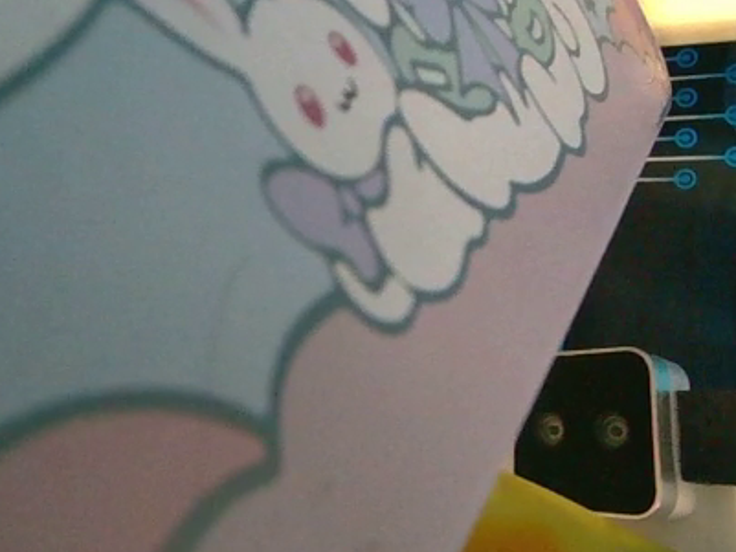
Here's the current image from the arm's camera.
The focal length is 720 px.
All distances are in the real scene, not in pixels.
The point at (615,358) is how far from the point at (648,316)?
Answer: 467 millimetres.
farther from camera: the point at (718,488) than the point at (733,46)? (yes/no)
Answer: No.
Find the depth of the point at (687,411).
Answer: 186 millimetres.
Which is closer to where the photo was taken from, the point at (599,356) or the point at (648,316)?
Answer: The point at (599,356).
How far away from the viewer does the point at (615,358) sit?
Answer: 193 millimetres.
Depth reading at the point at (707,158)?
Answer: 618 millimetres.
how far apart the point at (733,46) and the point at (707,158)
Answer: 101 millimetres.
